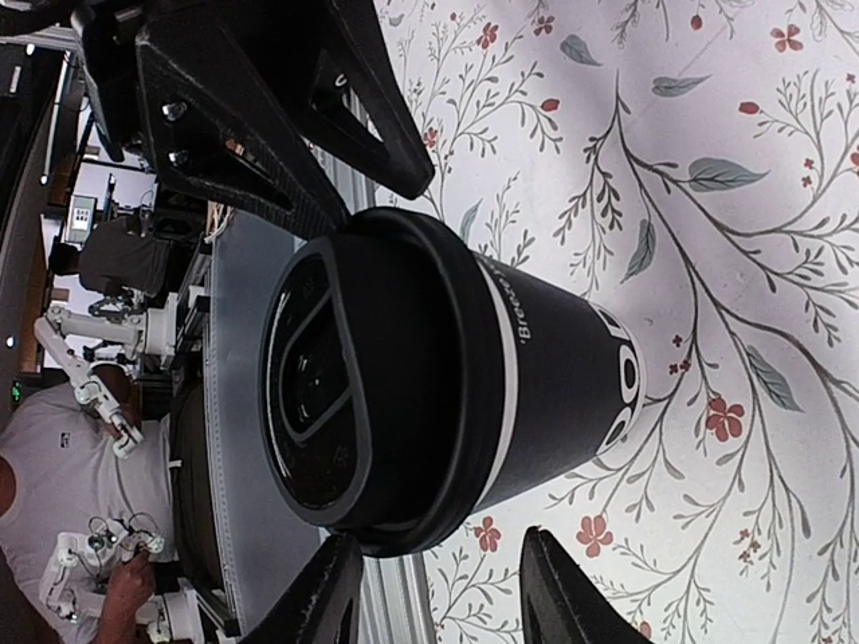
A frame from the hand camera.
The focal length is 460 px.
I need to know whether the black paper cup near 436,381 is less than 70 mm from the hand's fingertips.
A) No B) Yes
B)

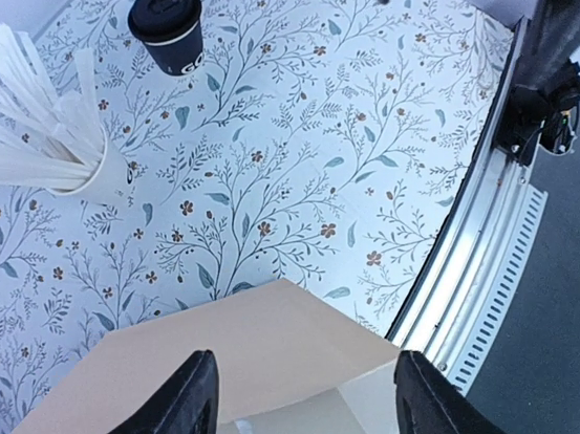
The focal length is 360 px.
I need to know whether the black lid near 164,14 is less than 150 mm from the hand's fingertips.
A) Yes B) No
B)

